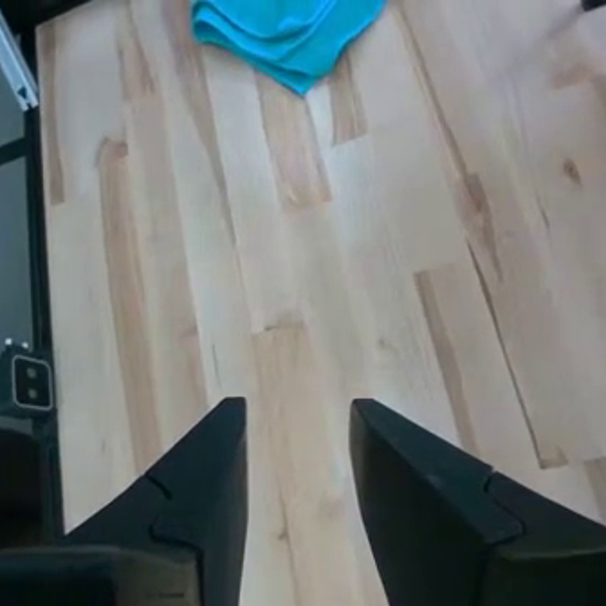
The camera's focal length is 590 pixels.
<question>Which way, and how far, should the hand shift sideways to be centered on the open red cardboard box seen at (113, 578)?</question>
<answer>I can't spot any open red cardboard box.</answer>
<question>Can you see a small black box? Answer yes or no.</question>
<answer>yes</answer>
